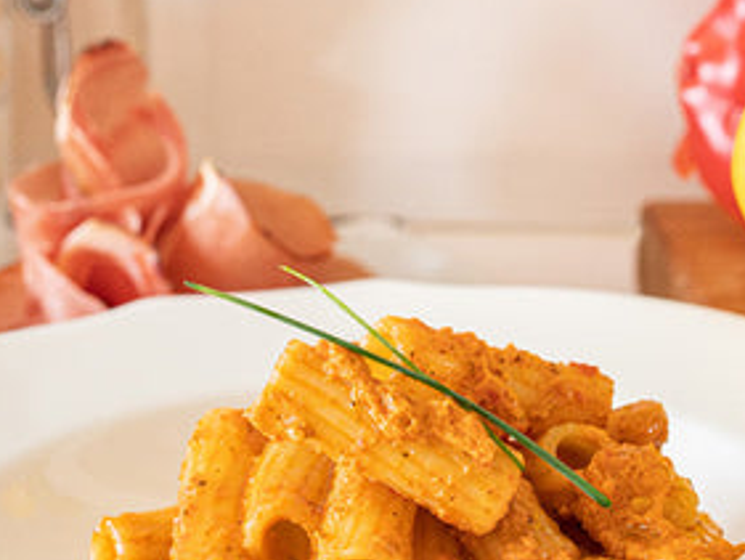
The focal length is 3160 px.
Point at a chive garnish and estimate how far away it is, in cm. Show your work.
Position in the image: (409, 370)
Endpoints: (186, 285), (611, 502)
Size in pixels = sqrt((611 - 186)**2 + (502 - 285)**2) = 477 px
Real size ~ 8.3 cm
Depth = focal length * real size / size in pixels = 3160 * 8.3 / 477 = 55.0 cm
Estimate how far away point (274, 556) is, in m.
0.547
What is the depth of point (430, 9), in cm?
78.4
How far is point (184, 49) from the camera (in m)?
0.790
